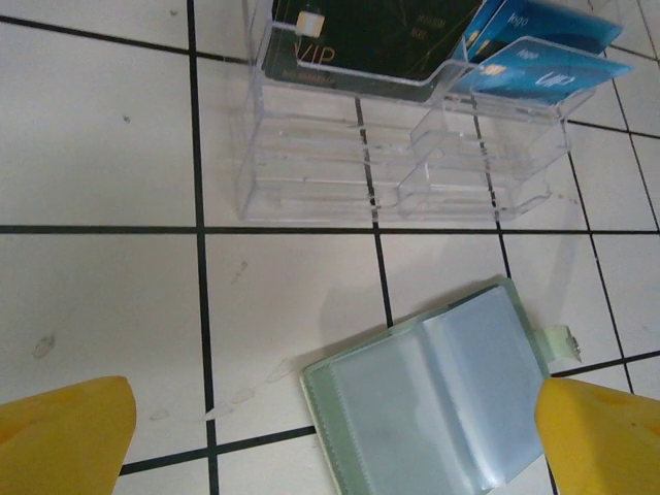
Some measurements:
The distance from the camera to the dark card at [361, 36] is 17 cm.
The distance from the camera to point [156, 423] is 17 cm.
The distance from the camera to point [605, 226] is 33 cm.
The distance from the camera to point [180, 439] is 17 cm.
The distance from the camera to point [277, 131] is 23 cm.
